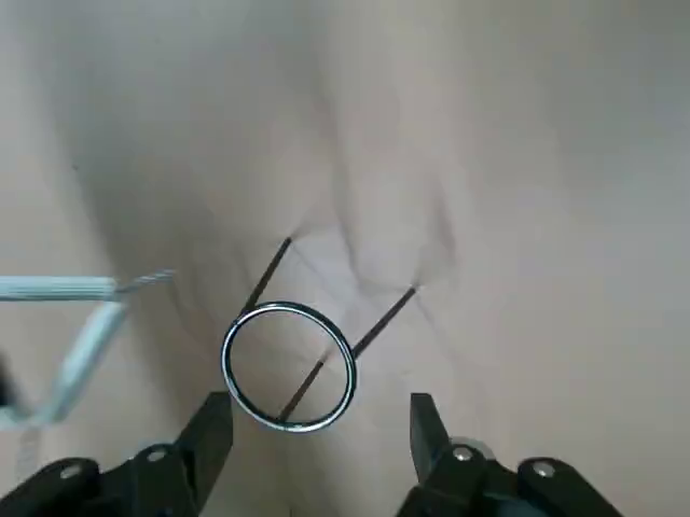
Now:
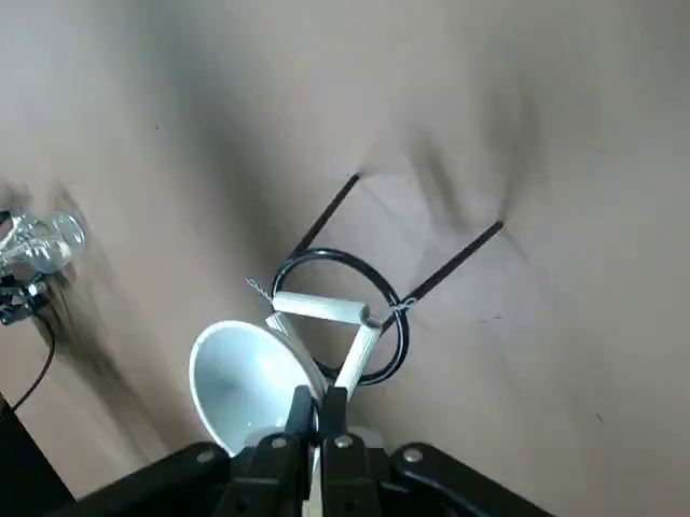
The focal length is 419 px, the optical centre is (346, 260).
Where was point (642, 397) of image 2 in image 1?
[513, 436]
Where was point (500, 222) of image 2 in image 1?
[413, 289]
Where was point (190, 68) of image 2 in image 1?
[131, 122]
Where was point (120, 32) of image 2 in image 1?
[53, 75]
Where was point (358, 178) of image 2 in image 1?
[291, 241]
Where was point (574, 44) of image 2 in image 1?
[470, 161]
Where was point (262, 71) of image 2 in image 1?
[209, 138]
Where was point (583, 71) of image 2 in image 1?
[476, 181]
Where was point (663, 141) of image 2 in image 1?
[527, 237]
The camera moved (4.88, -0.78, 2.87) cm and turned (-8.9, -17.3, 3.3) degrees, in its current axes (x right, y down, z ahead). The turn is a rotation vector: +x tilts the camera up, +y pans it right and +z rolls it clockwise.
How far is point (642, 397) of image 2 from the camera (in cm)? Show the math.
Same point in image 1: (513, 436)
Lens distortion: small
Corrected for the turn = (513, 436) rotated by (8.9, 17.3, -3.3) degrees = (680, 374)
Disparity in x = 680 − 642 = 38 px
Pixels from centre = 680 − 346 = 334 px
Depth = (focal length × move right − pixels from centre × move ahead) / disparity = (419 × 4.88 − 334 × 2.87) / 38 = (2044.72 − 958.58) / 38 = 1086.14 / 38 = 28.6 cm
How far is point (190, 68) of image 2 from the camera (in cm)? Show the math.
Same point in image 1: (131, 122)
Lens distortion: small
Corrected for the turn = (131, 122) rotated by (8.9, 17.3, -3.3) degrees = (257, 73)
Disparity in x = 257 − 190 = 67 px
Pixels from centre = 257 − 346 = -89 px
Depth = (focal length × move right − pixels from centre × move ahead) / disparity = (419 × 4.88 − (-89) × 2.87) / 67 = (2044.72 − (-255.43)) / 67 = 2300.15 / 67 = 34.3 cm
